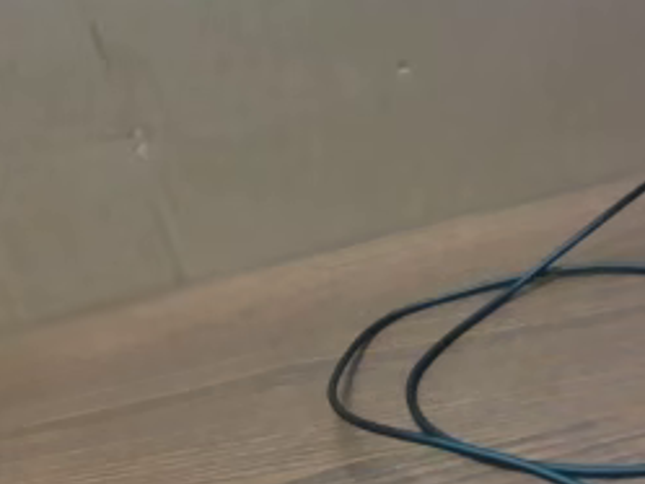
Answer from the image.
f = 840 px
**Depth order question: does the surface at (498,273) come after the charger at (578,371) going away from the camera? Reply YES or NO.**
YES.

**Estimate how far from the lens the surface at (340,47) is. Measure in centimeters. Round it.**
It's roughly 59cm from the lens.

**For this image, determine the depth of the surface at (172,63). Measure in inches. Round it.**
I'd estimate 23in.

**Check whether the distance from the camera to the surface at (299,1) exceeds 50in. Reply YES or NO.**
NO.

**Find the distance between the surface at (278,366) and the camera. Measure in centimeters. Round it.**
It's roughly 50cm from the lens.

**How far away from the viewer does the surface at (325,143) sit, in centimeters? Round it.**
It's about 61cm away.

